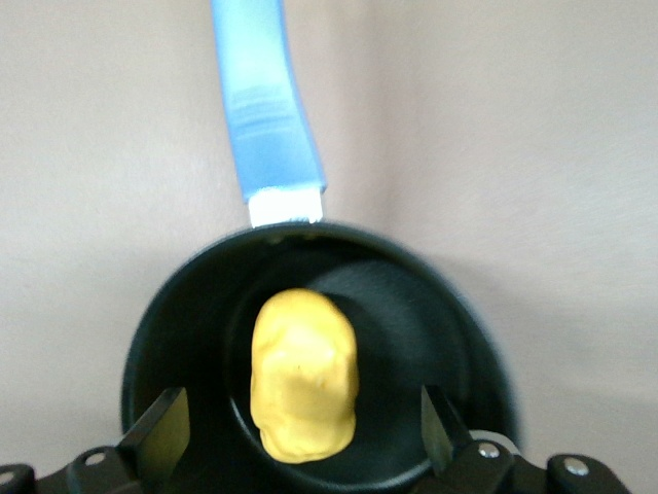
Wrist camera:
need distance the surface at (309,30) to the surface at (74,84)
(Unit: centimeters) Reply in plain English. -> It comes to 17.9 centimetres.
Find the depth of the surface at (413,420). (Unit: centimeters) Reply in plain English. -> The surface at (413,420) sits about 22.8 centimetres away.
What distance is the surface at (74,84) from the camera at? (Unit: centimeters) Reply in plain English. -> That's 28.6 centimetres.
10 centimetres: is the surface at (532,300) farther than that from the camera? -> Yes
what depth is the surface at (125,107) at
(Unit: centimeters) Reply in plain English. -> 27.6 centimetres or so.
